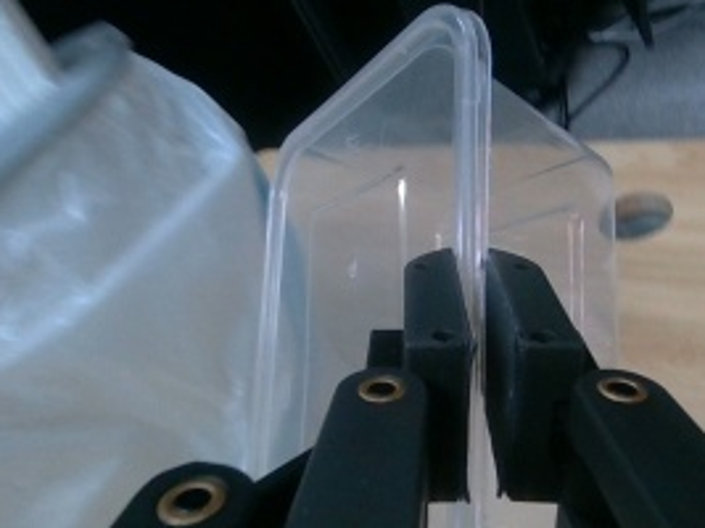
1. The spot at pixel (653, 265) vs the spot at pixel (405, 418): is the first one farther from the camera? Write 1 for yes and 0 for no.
1
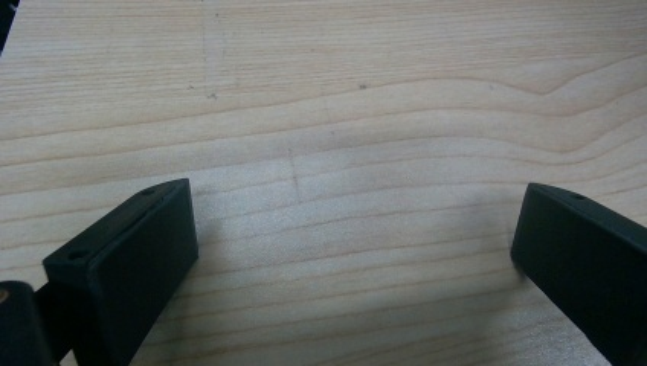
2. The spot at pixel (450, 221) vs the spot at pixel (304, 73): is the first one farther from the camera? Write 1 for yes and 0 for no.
0
